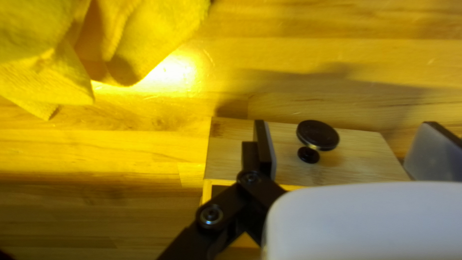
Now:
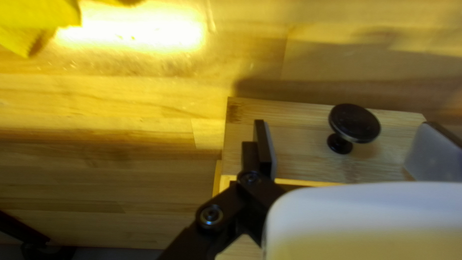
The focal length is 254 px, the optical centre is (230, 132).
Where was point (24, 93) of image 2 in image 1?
[38, 143]
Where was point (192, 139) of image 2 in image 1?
[178, 179]
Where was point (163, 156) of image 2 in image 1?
[153, 194]
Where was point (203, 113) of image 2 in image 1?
[187, 158]
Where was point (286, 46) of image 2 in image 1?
[248, 108]
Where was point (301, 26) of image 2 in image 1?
[257, 95]
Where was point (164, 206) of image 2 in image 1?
[154, 240]
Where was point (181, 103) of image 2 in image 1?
[168, 150]
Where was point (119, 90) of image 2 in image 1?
[117, 141]
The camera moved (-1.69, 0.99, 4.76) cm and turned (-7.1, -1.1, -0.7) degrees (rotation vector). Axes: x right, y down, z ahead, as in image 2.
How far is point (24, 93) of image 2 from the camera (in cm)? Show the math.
Match in image 1: (38, 143)
Lens distortion: small
With the camera's turn undone = (38, 143) rotated by (7.1, 1.1, 0.7) degrees = (45, 109)
Parallax in x = 45 − 24 = 21 px
Pixels from centre = 45 − 230 = -185 px
Depth = (focal length × move right − pixels from centre × move ahead) / parallax = (254 × (-1.69) − (-185) × 4.76) / 21 = (-429.26 − (-880.6)) / 21 = 451.34 / 21 = 21.5 cm
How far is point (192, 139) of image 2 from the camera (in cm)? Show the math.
Match in image 1: (178, 179)
Lens distortion: small
With the camera's turn undone = (178, 179) rotated by (7.1, 1.1, 0.7) degrees = (183, 146)
Parallax in x = 183 − 192 = -9 px, too small to triangulate
Depth by eye ≈ 25.2 cm
